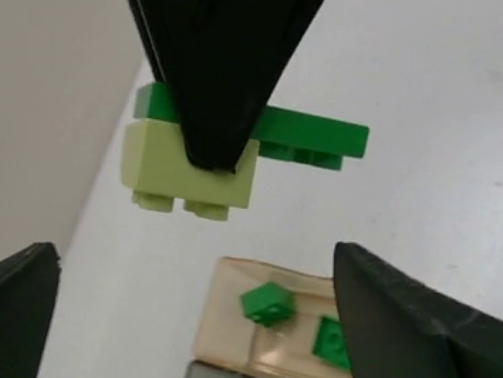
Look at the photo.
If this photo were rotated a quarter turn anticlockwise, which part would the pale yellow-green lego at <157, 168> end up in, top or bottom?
bottom
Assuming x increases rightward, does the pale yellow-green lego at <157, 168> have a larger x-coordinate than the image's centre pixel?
no
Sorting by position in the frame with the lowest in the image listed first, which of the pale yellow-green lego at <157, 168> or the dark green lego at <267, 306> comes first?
the dark green lego
